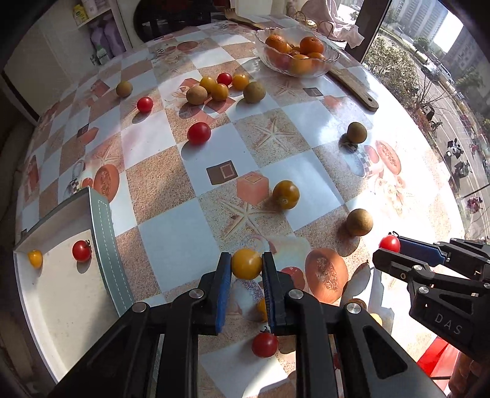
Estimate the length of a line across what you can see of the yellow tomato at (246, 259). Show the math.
Actual size: about 2.0 cm
Edge pixels: (246, 248), (246, 279)
Size in the image = 279 - 248 = 31 px
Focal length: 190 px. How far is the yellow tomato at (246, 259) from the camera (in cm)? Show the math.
Distance = focal length * actual size / size in the image = 190 * 2.0 / 31 = 12.3 cm
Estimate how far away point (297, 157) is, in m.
0.182
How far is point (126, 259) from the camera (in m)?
0.148
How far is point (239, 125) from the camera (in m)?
0.190
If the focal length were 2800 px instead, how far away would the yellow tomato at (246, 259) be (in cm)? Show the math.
Distance = focal length * actual size / size in the image = 2800 * 2.0 / 31 = 180.6 cm
